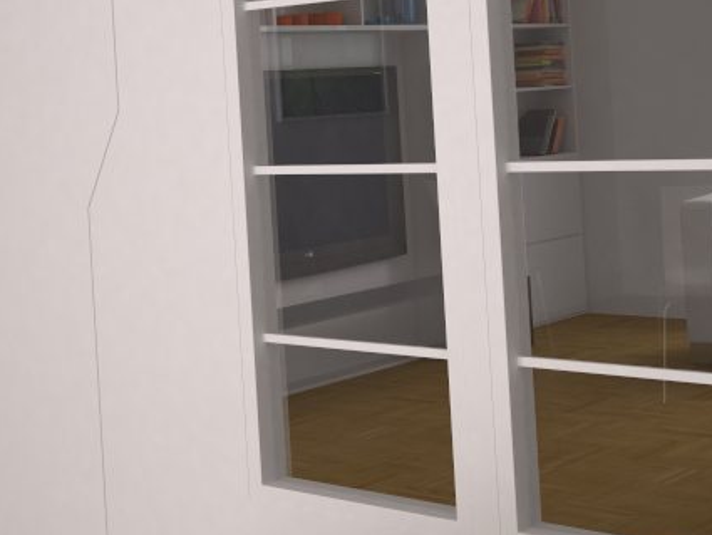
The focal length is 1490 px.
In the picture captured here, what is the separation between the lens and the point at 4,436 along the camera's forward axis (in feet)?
14.5

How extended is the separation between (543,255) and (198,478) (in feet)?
4.00

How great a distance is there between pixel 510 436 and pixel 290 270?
2.40 feet

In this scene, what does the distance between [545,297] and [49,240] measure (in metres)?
1.63

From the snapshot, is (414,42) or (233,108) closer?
(414,42)

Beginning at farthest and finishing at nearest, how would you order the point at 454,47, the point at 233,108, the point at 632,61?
the point at 233,108, the point at 454,47, the point at 632,61

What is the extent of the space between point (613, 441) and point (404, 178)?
0.74 meters

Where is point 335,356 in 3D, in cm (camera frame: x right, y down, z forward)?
(-5, 21, 356)

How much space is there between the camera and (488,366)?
3206mm

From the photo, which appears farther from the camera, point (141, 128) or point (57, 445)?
point (57, 445)

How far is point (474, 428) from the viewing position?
325 centimetres

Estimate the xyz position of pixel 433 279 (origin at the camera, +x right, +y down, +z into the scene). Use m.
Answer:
(0.17, 0.02, 3.33)

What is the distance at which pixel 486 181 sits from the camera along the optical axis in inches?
124

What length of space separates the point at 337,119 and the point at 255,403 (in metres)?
0.74

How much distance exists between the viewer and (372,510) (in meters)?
3.48

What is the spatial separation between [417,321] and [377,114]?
0.47m

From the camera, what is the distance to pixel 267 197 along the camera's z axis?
3645 mm

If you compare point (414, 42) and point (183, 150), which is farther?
point (183, 150)

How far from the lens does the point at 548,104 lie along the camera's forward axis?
3.07 meters

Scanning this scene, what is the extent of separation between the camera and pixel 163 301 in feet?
12.7

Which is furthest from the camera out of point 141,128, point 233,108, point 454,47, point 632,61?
point 141,128

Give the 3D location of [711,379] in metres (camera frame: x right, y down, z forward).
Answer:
(0.68, 0.21, 2.90)

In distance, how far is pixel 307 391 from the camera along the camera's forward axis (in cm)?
364
